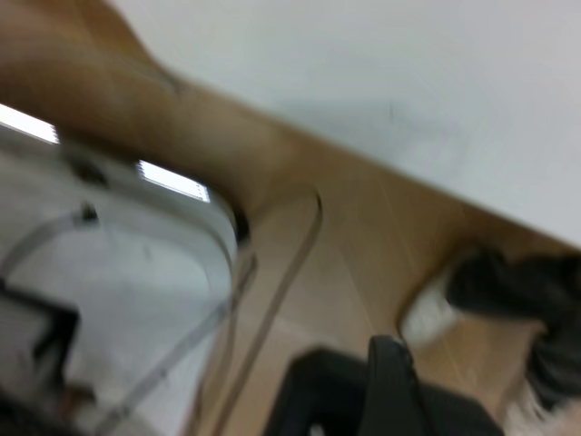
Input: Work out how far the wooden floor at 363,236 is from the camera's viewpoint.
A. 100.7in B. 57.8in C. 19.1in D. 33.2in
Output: C
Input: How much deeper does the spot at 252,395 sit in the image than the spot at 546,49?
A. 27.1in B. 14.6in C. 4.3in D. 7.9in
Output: D
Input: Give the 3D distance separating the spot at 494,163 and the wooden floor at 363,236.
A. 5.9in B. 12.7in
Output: A
